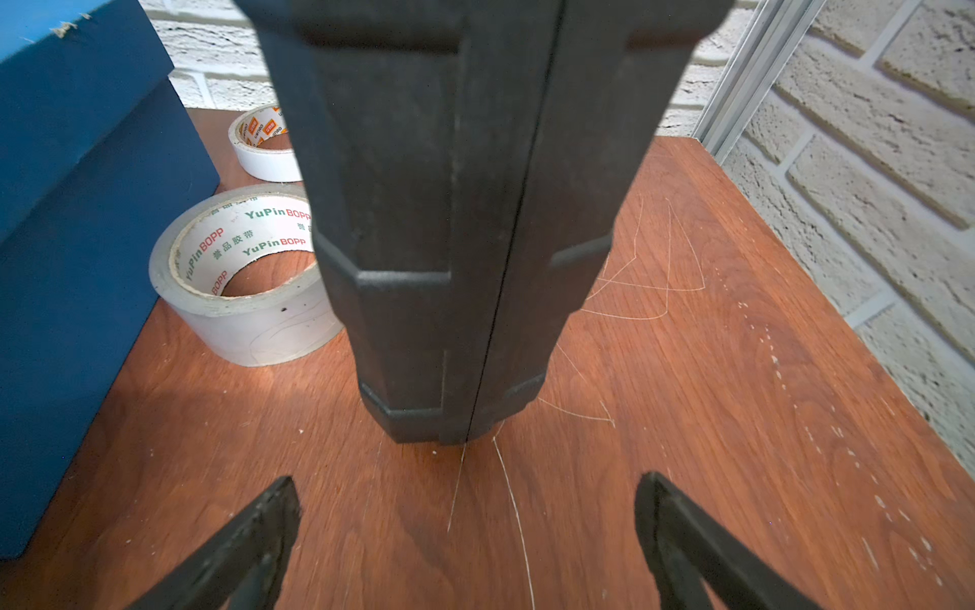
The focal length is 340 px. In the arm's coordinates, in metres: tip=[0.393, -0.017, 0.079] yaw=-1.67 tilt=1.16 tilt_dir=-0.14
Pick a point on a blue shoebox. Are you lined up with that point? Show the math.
Blue shoebox: at (106, 166)
Spot straight below the gripper: (464, 534)
Offset right in the image ≈ -0.184 m
Offset up in the image ≈ 0.132 m
Image right, in the arm's axes = (cos(yaw), sin(yaw)) = (cos(-1.67), sin(-1.67)) = (-0.099, -0.995)
Image up, in the arm's axes = (-sin(yaw), cos(yaw)) = (0.995, -0.099)
Move = offset right × image right + offset up × image up = -0.184 × (-0.099, -0.995) + 0.132 × (0.995, -0.099) = (0.150, 0.170) m
Target = tip + move = (0.393, -0.017) + (0.150, 0.170) = (0.543, 0.153) m
Distance to move = √(0.150² + 0.170²) = 0.227 m
Lined up (within 0.02 m)? 0.227 ≥ 0.02, so no
